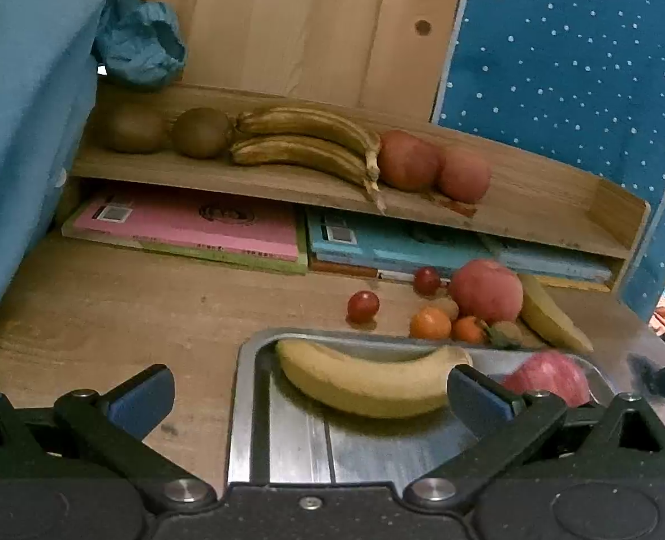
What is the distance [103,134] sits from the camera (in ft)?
1.16

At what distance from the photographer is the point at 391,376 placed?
236 millimetres

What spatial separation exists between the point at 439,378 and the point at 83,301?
0.25 meters

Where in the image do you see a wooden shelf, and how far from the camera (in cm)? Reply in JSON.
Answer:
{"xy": [532, 211], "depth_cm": 48.6}

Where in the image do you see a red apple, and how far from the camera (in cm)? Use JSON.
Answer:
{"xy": [552, 378], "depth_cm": 20.6}

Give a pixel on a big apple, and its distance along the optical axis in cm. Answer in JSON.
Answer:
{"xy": [486, 291], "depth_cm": 33.4}

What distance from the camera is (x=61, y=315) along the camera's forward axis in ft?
0.82

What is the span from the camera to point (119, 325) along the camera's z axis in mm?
258

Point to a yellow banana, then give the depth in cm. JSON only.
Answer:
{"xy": [363, 383], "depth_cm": 23.1}

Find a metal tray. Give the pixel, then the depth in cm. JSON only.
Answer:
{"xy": [250, 420], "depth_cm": 20.6}

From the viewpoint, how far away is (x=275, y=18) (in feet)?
1.32

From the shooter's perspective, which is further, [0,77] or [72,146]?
[72,146]

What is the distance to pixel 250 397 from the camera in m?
0.22

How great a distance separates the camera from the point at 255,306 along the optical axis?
32.0 cm

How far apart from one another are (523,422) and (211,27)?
469 millimetres

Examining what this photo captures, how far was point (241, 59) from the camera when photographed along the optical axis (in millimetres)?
422

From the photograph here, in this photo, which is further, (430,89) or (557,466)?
(430,89)

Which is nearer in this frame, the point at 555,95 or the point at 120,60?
the point at 120,60

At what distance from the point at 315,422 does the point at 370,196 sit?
0.763 feet

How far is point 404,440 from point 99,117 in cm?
38.4

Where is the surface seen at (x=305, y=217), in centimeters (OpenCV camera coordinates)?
(-2.9, -5.6, 45.2)

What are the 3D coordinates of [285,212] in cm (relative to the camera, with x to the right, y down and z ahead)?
(-5.0, -6.1, 45.1)
